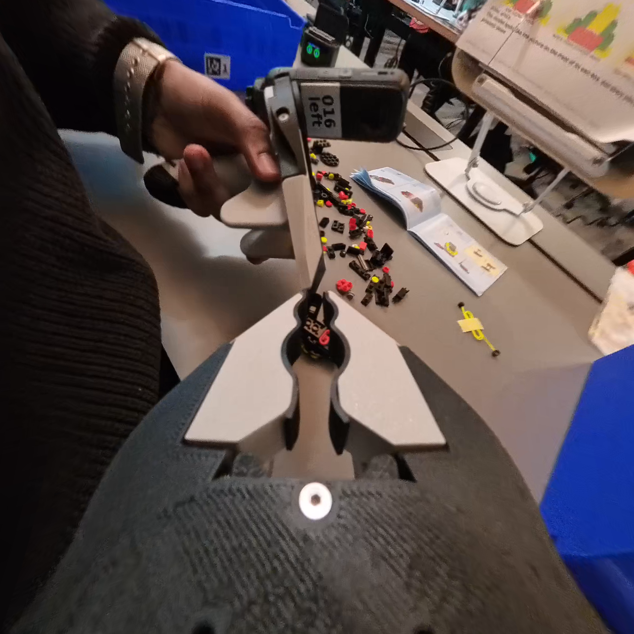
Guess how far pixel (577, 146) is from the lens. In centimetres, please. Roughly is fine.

~33 cm.

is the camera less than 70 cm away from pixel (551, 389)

Yep.

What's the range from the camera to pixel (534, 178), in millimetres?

~1967 mm.

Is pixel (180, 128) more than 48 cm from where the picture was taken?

Nope.

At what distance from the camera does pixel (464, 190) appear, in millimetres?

~498 mm.

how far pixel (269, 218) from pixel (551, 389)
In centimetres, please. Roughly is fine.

~36 cm.

